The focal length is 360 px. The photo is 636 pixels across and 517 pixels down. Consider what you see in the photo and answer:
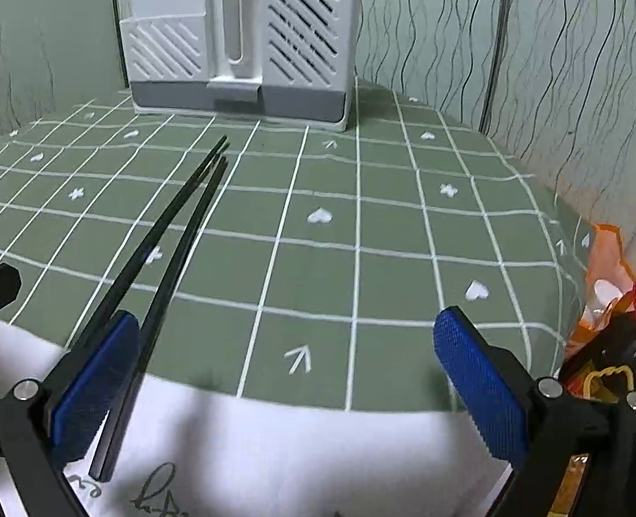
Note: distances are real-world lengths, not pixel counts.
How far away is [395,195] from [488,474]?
0.635 ft

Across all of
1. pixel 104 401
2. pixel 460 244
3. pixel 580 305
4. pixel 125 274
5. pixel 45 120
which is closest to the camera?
pixel 104 401

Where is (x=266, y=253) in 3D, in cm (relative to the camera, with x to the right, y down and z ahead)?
(-3.0, -0.3, 20.9)

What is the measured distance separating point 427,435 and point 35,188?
0.34m

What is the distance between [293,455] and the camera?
132 millimetres

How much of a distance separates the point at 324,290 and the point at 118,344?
4.75 inches

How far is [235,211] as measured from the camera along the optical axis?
0.761 feet

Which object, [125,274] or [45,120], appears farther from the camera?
[45,120]

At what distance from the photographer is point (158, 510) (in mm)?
105

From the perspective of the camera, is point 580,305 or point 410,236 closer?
point 410,236

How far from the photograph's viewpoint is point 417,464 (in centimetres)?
13.0

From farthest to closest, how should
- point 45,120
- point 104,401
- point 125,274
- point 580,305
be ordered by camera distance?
point 45,120 > point 580,305 > point 125,274 > point 104,401

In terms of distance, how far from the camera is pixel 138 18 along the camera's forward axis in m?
0.27

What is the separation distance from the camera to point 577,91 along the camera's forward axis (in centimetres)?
45.5

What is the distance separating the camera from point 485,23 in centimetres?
46.0

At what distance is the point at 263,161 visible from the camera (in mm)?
277

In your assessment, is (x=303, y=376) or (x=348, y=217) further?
(x=348, y=217)

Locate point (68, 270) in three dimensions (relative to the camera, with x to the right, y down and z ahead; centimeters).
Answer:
(-15.3, 1.2, 18.7)

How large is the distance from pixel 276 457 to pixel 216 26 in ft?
1.10

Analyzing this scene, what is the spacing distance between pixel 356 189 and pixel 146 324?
6.60 inches

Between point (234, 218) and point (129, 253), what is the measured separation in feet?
0.23

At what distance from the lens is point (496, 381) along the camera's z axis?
0.260ft

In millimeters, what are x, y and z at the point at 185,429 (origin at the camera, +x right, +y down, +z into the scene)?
(-54, 75, 135)
